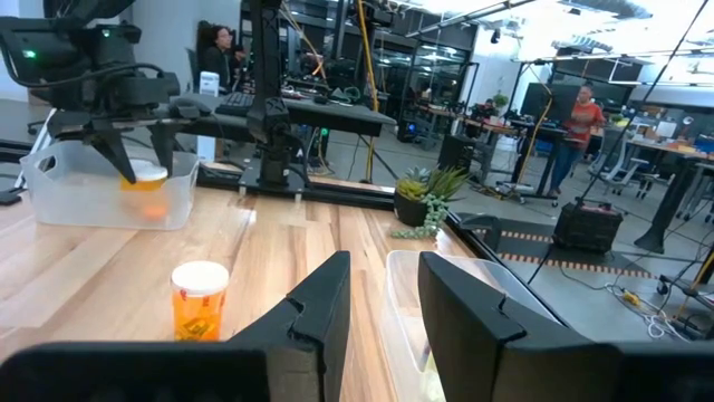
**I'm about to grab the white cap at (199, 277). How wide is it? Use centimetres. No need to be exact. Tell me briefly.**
Maybe 5 centimetres.

